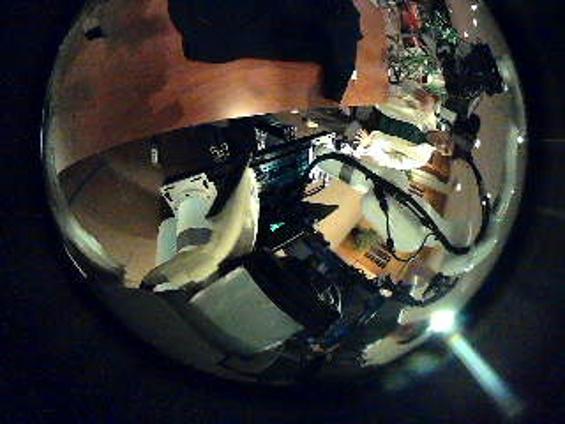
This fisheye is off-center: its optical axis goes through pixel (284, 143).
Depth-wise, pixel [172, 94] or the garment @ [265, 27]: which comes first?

I'd say pixel [172, 94].

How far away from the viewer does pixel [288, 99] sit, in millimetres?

I'd estimate 312 millimetres.

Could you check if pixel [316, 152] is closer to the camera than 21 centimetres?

No.

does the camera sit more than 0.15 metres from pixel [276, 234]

Yes.

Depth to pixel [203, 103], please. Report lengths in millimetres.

Roughly 218 millimetres.

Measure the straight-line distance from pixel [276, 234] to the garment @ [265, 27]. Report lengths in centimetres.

About 51.1 centimetres, straight-line.

